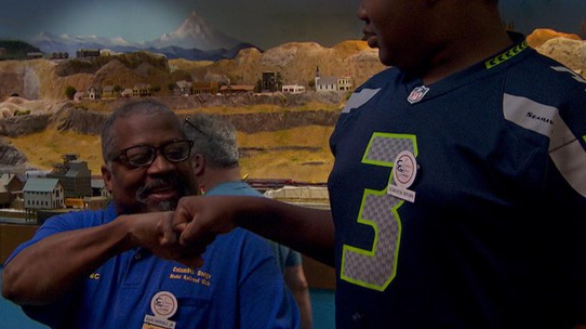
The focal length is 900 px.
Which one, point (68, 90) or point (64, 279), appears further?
point (68, 90)

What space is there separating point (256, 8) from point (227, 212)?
673 cm

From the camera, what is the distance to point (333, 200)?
5.54ft

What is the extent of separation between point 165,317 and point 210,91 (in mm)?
4980

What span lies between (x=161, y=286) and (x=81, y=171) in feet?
13.7

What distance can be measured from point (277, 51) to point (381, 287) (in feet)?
22.1

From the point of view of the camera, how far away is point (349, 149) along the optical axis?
167 cm

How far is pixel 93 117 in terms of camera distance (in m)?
7.18

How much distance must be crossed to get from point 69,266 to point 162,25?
19.6ft

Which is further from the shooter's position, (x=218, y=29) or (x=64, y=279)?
(x=218, y=29)

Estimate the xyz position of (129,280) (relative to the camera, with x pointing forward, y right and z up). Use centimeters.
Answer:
(267, -49, -35)

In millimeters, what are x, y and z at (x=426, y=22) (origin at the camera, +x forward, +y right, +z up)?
(1589, 233, 249)

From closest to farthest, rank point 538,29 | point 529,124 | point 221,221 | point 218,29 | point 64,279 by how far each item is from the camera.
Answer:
point 529,124
point 221,221
point 64,279
point 538,29
point 218,29

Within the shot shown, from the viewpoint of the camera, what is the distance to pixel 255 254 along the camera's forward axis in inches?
108

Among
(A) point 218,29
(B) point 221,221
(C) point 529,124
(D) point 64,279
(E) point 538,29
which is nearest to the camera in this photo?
(C) point 529,124

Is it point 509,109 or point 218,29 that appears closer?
point 509,109

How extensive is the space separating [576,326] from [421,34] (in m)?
0.54

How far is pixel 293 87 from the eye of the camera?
7503mm

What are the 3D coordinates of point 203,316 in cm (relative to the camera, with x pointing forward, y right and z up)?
(264, -26, -44)

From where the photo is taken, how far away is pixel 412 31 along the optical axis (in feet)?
5.23

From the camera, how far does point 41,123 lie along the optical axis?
7322 millimetres

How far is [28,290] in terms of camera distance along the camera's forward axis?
2413 millimetres

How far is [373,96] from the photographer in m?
1.77
